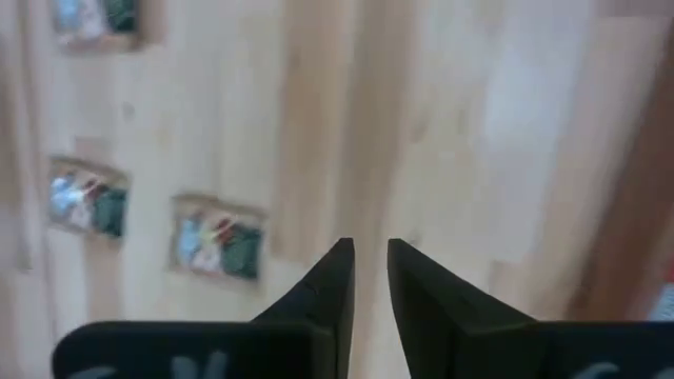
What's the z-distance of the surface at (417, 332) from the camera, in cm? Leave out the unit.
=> 7.8
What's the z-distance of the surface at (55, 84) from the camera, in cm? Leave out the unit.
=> 26.7
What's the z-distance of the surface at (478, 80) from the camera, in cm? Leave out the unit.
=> 20.3
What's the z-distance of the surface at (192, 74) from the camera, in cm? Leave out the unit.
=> 24.1
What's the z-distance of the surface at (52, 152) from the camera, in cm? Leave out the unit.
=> 28.1
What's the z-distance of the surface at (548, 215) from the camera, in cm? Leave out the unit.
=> 21.0
